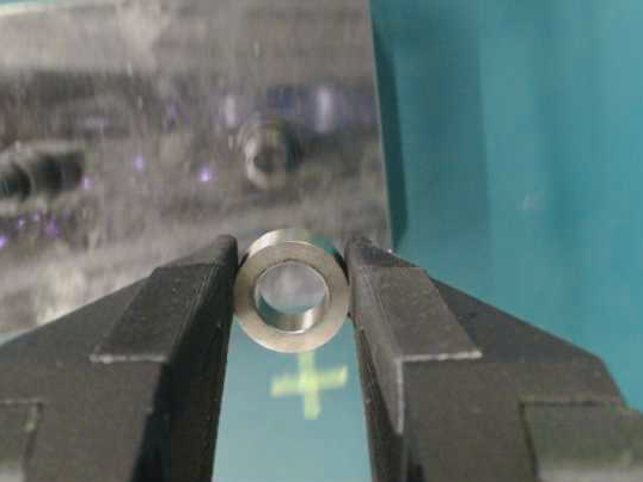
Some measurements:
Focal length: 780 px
Tell me how far into the scene the spot at pixel (x=435, y=437) sits, measured from the camera. Answer in m. Format: JSON -> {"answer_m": 0.083}
Can you tell how far the spot at pixel (x=48, y=282) is from the camera? Answer in m. Format: JSON -> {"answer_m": 0.242}
How far away from the viewer does the spot at pixel (x=240, y=399) sit? Answer in m. Format: JSON -> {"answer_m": 0.279}
Along the viewing direction, how far away is the spot at pixel (x=340, y=19)? Answer in m. Format: JSON -> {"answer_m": 0.233}
For this image, determine the depth of the spot at pixel (x=463, y=156). Answer in m. Format: JSON -> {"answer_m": 0.269}
